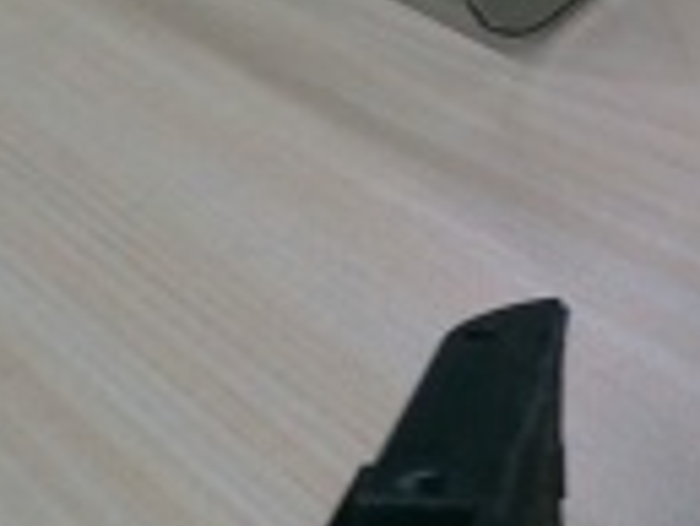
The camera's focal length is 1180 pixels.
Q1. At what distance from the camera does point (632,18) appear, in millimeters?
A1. Looks like 198 millimeters.

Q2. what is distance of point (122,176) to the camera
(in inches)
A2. Roughly 8.2 inches.

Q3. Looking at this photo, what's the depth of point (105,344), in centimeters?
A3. Somewhere near 18.6 centimeters.

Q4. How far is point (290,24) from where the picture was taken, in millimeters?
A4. Estimated at 222 millimeters.

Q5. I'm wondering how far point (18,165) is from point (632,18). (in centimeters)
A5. Close to 10.5 centimeters.

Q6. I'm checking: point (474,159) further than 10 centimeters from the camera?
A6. Yes.

